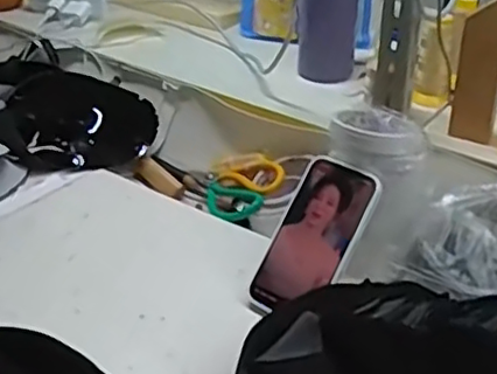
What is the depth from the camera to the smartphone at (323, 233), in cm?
71.1
